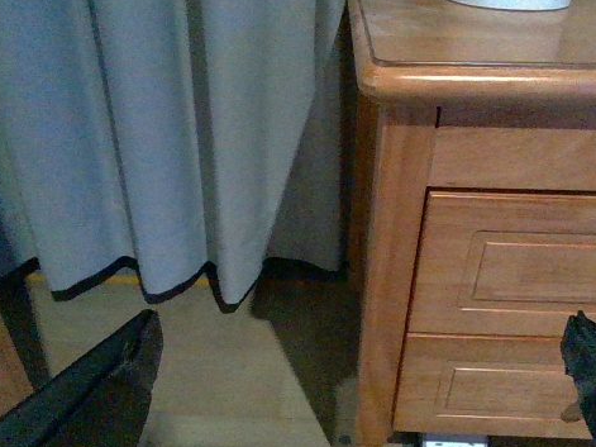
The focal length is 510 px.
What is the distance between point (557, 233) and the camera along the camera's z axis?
0.376 m

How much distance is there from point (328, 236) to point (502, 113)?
53.0 centimetres

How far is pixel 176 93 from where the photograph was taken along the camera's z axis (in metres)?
0.697

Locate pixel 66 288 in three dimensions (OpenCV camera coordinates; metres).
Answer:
(-0.380, 0.106, 0.838)

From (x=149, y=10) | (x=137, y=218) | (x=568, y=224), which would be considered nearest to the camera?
(x=568, y=224)

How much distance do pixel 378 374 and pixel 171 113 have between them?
1.478 feet

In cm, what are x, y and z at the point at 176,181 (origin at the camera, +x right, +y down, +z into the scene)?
(-17.9, -6.2, 75.4)

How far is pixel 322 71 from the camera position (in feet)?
2.285

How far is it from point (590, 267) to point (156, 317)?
0.384 m

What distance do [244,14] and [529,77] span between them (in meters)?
0.415

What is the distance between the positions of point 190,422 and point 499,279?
476mm

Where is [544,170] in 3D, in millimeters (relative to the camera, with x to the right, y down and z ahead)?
(170, -37, 341)

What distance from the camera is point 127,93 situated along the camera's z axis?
2.189 feet

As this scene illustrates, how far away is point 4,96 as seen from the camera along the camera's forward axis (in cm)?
64.9

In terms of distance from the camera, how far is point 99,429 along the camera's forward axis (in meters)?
0.079

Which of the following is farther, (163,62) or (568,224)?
(163,62)

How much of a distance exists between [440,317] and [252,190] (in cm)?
40.4

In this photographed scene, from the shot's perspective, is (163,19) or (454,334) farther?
(163,19)

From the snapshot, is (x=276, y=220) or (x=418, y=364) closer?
(x=418, y=364)

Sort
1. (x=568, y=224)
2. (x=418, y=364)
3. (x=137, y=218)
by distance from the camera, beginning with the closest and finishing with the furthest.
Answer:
(x=568, y=224) < (x=418, y=364) < (x=137, y=218)

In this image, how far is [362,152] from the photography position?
70.9cm

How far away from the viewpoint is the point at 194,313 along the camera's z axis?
86.0 cm

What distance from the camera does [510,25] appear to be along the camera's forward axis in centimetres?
41.2
